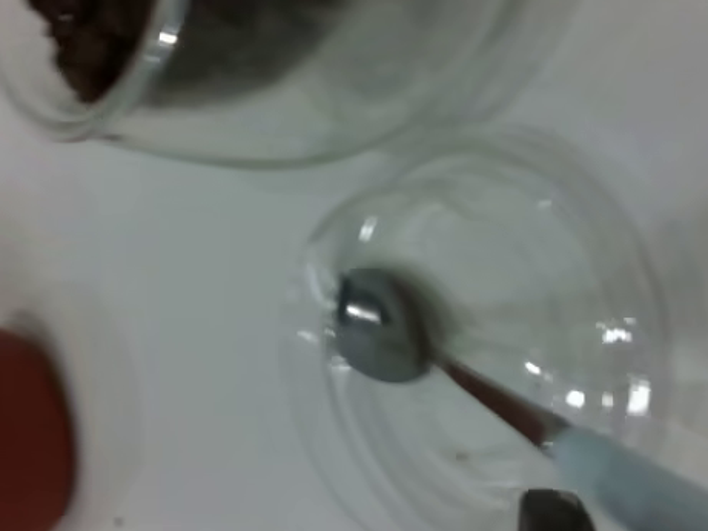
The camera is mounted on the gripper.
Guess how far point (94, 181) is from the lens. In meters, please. It's about 0.323 meters away.
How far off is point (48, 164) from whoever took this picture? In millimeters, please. Roughly 350 millimeters from the viewpoint.
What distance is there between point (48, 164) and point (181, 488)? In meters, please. 0.134 meters
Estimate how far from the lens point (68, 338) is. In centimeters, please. Point (68, 338) sits about 34.9 centimeters away.
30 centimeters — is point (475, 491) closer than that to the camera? Yes
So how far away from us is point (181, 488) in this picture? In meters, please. Looks like 0.295 meters.
